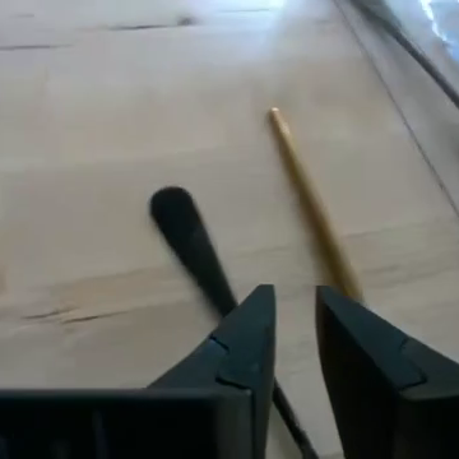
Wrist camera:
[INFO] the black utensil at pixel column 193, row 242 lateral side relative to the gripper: left
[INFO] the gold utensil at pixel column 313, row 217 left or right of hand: right
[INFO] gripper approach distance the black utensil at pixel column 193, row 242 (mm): 51
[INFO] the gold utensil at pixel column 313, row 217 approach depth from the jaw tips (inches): 3
